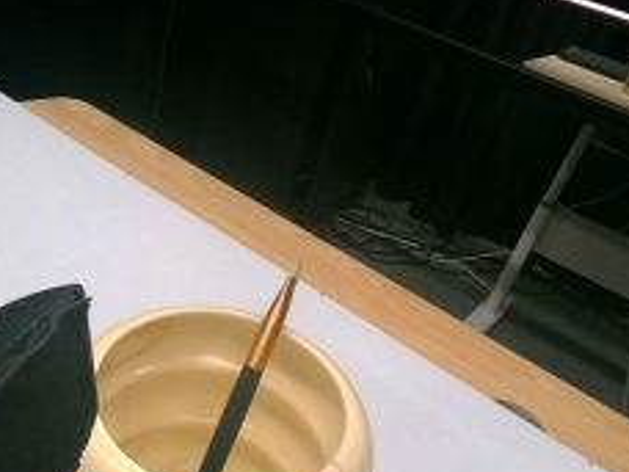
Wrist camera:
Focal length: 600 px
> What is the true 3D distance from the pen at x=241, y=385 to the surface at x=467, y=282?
approx. 186.3 centimeters
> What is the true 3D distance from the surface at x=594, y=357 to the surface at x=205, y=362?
approx. 185.1 centimeters
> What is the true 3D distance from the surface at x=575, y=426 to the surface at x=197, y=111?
approx. 146.8 centimeters
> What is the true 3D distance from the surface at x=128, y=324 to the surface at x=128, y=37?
approx. 150.6 centimeters
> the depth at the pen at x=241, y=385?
approx. 20.8 centimeters
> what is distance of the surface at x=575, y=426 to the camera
approx. 40.9 centimeters
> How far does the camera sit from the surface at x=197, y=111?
approx. 170.0 centimeters
